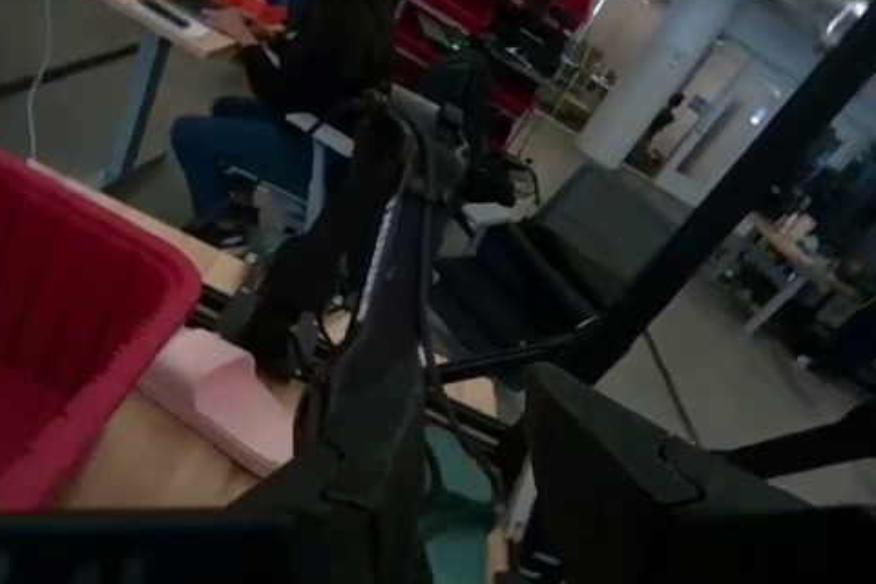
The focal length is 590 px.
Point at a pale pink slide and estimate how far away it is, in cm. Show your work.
Position in the image: (201, 380)
Edges: (203, 435), (253, 365)
Span in pixels = sqrt((253 - 203)**2 + (435 - 365)**2) = 86 px
Real span ~ 9.4 cm
Distance = focal length * real span / span in pixels = 590 * 9.4 / 86 = 64.5 cm
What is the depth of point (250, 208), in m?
2.020
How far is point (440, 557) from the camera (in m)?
0.627
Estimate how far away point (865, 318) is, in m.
5.278
